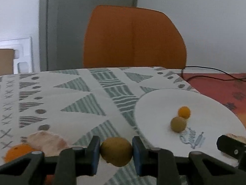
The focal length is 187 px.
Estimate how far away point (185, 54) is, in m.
0.806
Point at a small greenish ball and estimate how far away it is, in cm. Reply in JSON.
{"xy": [178, 124], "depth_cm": 29.9}
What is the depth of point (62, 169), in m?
0.078
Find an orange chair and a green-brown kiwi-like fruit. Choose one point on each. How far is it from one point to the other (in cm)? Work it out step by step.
Orange chair: at (134, 37), depth ≈ 78.8 cm
Green-brown kiwi-like fruit: at (116, 151), depth ≈ 13.0 cm
Difference in the image plane ≈ 30.9 cm
Depth difference = 78.8 - 13.0 = 65.8 cm
Total distance = √(difference in the image plane² + depth difference²) = √(30.9² + 65.8²) = 72.7 cm
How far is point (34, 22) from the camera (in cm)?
139.8
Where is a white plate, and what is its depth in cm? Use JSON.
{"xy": [207, 109], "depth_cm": 34.2}
